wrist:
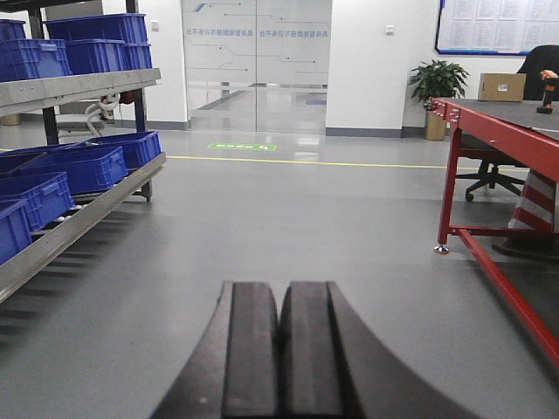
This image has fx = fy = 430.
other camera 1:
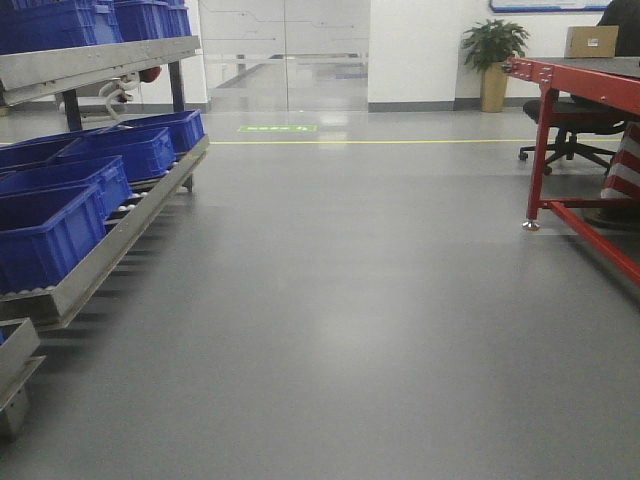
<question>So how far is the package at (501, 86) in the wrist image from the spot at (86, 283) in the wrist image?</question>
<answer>235 centimetres</answer>
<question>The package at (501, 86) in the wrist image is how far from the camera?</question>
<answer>237 centimetres</answer>
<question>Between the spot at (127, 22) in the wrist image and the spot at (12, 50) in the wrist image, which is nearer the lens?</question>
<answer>The spot at (12, 50) in the wrist image</answer>
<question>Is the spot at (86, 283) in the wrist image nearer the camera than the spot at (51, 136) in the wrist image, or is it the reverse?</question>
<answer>The spot at (86, 283) in the wrist image</answer>
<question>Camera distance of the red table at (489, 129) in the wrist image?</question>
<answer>172 centimetres</answer>
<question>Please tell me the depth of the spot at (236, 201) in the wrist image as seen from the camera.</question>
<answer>302 centimetres</answer>
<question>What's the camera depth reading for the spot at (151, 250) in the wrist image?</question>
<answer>228 centimetres</answer>
